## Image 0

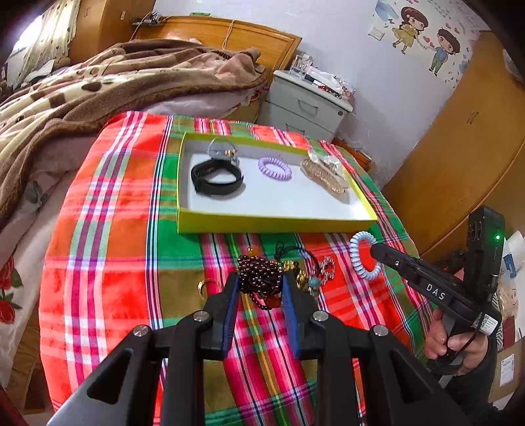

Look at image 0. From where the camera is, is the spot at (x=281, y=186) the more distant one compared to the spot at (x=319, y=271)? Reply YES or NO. YES
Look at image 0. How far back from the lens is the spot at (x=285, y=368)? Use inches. About 5.7in
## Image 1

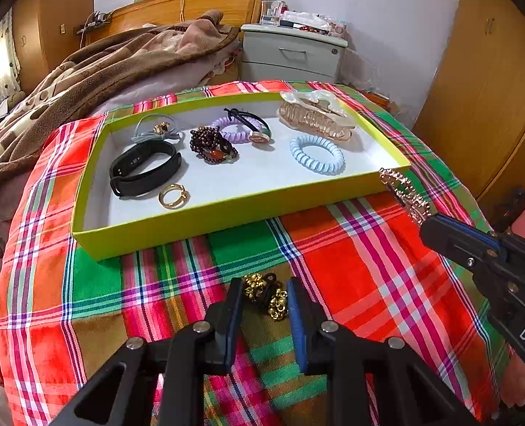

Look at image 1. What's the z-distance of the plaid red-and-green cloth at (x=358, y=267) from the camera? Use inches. About 5.6in
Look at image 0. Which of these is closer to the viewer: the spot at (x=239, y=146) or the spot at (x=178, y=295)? The spot at (x=178, y=295)
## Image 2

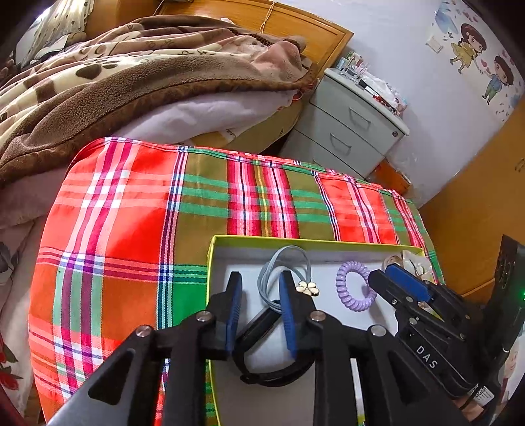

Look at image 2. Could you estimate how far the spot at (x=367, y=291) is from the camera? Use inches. About 7.2in
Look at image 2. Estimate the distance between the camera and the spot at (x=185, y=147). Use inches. About 7.5in
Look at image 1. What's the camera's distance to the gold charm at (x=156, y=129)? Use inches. About 7.1in
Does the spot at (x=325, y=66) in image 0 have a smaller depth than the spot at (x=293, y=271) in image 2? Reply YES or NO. NO
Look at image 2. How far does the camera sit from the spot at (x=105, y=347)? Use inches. About 3.3in
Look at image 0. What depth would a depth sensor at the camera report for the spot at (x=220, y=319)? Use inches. About 3.0in
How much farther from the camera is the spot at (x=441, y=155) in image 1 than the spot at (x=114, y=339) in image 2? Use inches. 29.6in
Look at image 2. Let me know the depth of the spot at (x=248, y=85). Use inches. About 14.1in
